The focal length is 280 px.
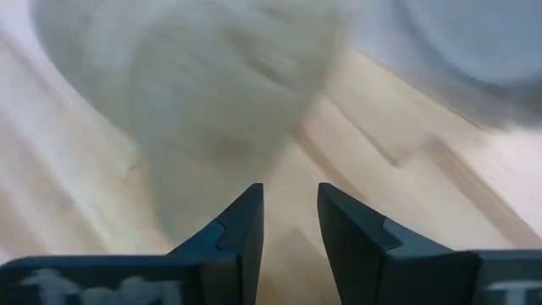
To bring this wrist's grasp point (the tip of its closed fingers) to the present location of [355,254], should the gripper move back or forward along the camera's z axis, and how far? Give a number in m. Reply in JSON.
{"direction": "back", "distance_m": 0.036}

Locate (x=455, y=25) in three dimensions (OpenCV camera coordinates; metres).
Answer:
(0.146, -0.101, 0.215)

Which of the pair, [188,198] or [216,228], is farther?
[188,198]

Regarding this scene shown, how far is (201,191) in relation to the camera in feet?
0.753

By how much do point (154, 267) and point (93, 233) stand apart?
25.0 cm

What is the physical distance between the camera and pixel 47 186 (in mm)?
243

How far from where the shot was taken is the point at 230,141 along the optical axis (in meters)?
0.230

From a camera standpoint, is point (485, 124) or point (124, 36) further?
point (124, 36)

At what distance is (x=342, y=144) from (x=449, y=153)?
8.2 cm

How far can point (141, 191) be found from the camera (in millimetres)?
235

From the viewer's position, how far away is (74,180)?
24.1 cm

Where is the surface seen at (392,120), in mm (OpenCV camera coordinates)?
(97, -26, 218)

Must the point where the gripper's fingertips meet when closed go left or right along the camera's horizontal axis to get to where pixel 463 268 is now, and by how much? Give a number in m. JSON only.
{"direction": "right", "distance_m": 0.017}

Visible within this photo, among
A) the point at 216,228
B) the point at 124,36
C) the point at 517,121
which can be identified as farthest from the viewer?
the point at 124,36

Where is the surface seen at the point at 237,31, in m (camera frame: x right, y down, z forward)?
(-0.028, -0.104, 0.234)

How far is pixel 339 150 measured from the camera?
0.220 meters

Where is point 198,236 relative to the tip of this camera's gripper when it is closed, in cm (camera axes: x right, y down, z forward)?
(-2.7, 0.1, -4.4)

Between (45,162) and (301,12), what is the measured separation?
261mm

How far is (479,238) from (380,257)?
7.96 inches

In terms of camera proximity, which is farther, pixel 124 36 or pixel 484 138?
pixel 124 36

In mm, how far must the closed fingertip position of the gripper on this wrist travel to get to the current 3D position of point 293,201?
114

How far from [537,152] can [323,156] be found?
0.523 feet

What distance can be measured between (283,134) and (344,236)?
5.94 inches

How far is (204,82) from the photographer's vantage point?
0.235 meters

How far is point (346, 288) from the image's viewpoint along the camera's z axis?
0.082 m

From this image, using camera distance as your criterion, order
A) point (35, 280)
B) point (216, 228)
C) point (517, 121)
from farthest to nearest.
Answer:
point (517, 121), point (216, 228), point (35, 280)

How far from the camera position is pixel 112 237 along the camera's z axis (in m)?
0.234
